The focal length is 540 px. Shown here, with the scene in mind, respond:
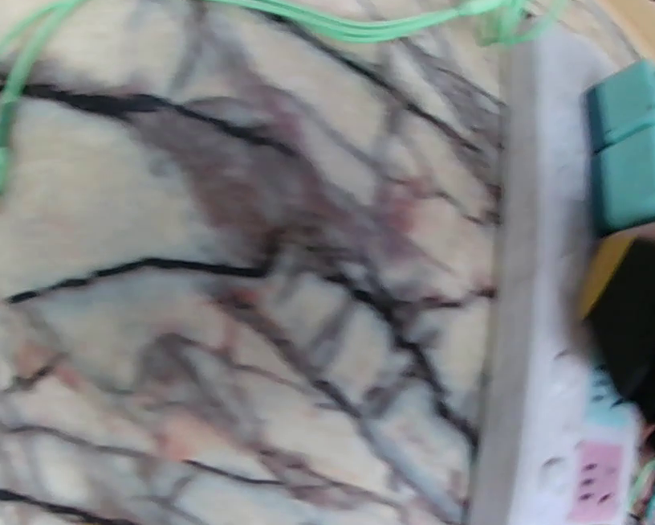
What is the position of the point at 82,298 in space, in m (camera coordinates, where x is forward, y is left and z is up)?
(0.153, 0.076, -0.010)

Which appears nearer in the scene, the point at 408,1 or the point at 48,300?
the point at 48,300

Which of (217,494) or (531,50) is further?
(531,50)

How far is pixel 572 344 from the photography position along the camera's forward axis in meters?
0.192

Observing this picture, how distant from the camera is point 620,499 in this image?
18.9 centimetres

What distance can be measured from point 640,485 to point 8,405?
30.1 cm

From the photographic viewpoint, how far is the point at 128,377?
15.4cm

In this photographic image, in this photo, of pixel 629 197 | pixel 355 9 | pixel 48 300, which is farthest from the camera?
pixel 355 9

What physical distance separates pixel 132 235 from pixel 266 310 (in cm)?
5.1

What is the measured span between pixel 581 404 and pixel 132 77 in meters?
0.209

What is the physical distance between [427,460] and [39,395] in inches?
5.49

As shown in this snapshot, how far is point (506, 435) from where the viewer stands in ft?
0.607

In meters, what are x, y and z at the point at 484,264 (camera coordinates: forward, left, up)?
(0.224, -0.067, 0.000)

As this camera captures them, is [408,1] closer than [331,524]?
No

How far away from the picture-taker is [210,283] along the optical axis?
172mm

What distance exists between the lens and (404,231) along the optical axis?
0.209m

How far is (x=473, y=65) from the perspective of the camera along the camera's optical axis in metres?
0.252

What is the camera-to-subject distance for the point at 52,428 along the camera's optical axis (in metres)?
0.140

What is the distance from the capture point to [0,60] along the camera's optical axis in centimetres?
15.4

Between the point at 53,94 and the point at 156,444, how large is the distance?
0.403 ft

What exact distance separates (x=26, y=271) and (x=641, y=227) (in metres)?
0.225

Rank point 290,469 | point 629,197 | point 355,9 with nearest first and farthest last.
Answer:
point 290,469, point 629,197, point 355,9

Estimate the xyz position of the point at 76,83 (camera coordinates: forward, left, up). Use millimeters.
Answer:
(166, 89, 64)
